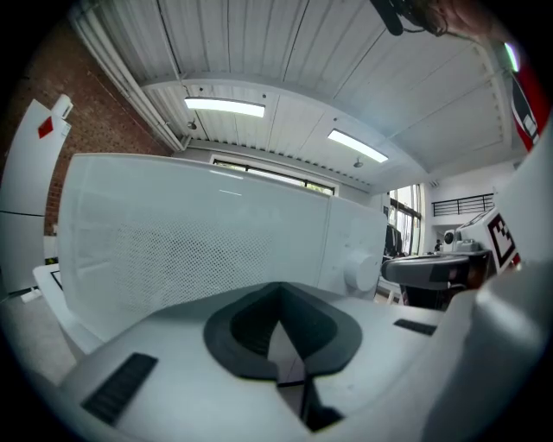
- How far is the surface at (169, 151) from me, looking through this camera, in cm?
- 241.6 cm
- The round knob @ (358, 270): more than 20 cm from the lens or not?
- nope
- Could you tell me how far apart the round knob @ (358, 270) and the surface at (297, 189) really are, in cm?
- 9.9 cm
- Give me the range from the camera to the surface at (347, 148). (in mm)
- 2252 mm
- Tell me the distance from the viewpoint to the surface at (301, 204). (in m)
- 0.129 m
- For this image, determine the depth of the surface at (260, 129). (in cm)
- 220.4 cm
